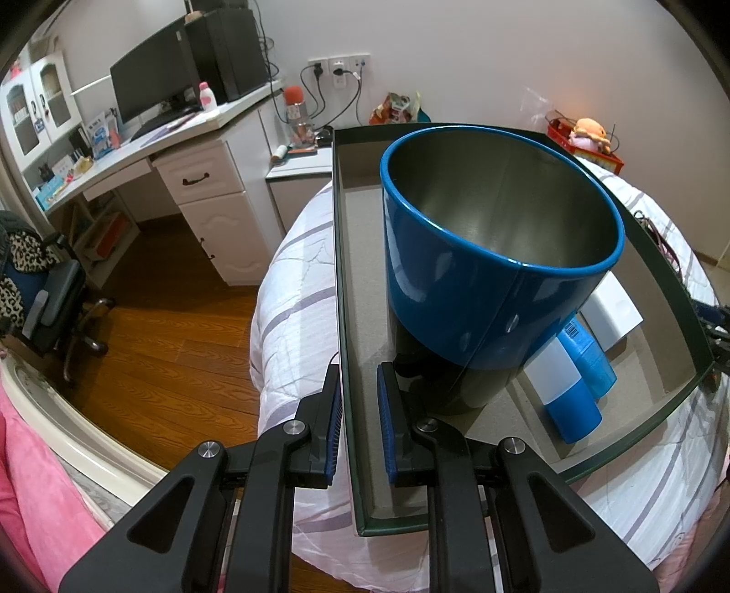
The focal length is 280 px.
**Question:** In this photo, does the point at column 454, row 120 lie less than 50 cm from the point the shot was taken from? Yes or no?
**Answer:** no

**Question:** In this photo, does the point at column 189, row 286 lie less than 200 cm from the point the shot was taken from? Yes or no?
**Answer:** yes

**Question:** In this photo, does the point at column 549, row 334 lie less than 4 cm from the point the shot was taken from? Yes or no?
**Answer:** no

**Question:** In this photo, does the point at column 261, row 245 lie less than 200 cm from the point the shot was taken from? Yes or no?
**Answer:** yes

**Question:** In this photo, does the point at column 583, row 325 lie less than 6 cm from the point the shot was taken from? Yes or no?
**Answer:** no

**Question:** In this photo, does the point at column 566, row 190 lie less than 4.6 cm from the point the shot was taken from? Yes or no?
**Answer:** no

